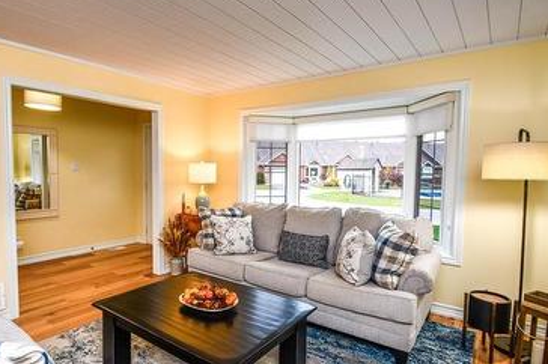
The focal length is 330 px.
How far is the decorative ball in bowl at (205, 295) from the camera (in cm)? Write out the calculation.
Edge pixels: (179, 294), (238, 303)
True span: about 36.0 cm
Span in the image = sqrt((238 - 179)^2 + (303 - 294)^2) = 60 px
Distance = focal length * true span / span in the image = 330 * 36.0 / 60 = 198.0 cm
